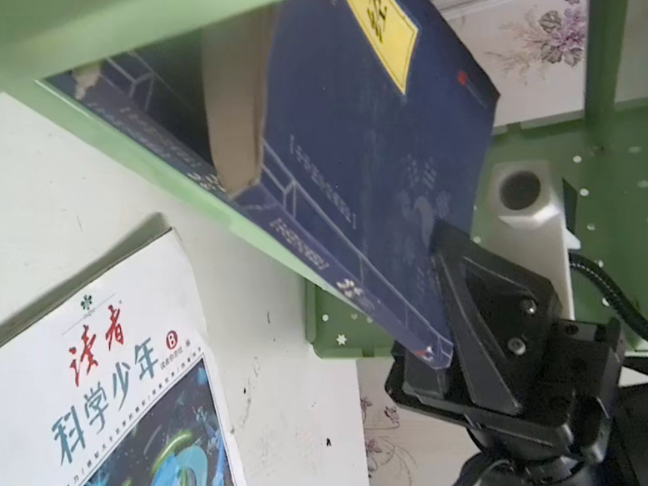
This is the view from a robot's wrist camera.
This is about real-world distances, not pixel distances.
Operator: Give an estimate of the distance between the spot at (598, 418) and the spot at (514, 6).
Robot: 23.8 inches or so.
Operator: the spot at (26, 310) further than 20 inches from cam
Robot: no
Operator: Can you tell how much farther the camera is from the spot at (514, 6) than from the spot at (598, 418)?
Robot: Something like 18.7 inches.
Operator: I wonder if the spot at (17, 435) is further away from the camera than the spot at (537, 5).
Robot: no
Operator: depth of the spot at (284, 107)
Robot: Roughly 6.1 inches.
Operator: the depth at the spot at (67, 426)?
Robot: 10.4 inches from the camera.
